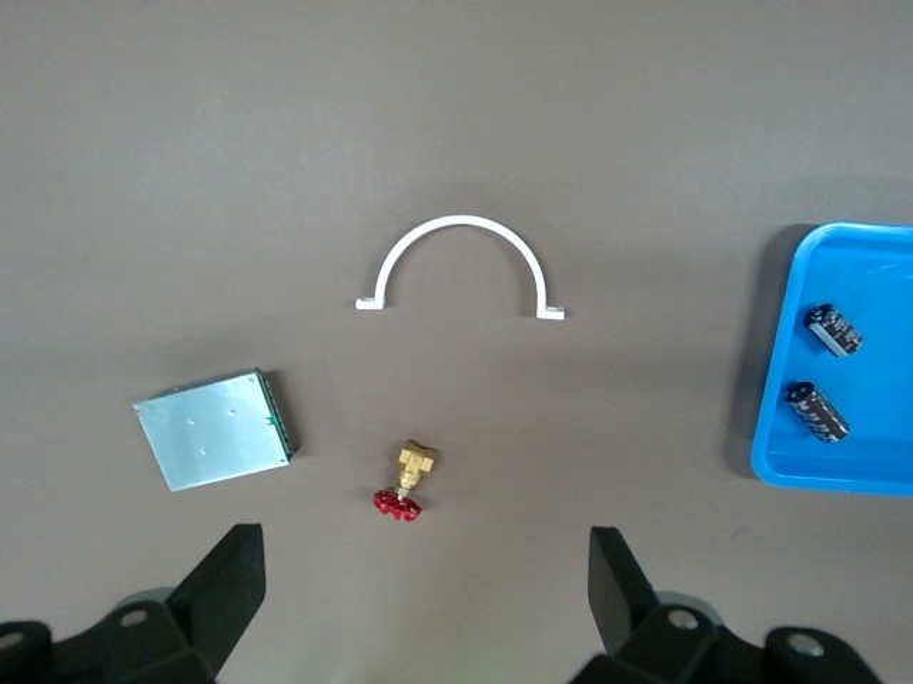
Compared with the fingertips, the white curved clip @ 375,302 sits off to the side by 0.070 meters to the left.
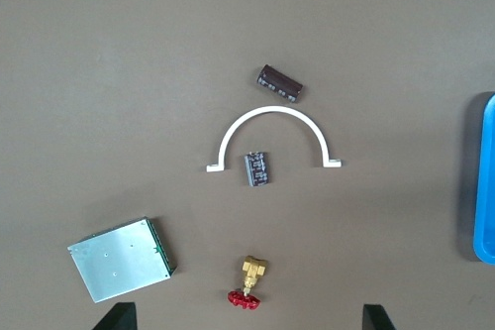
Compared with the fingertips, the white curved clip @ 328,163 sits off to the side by 0.089 meters to the right.
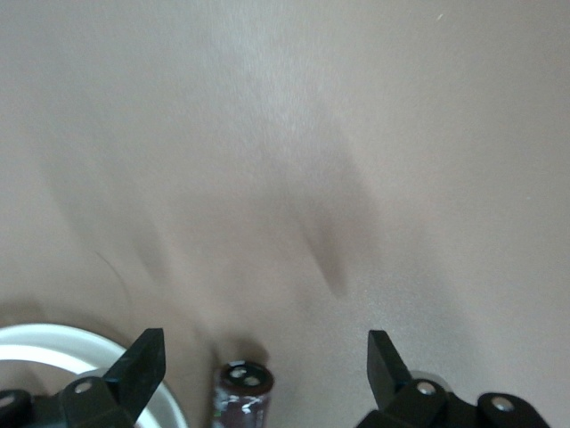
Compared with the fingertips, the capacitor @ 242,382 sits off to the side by 0.012 meters to the left.
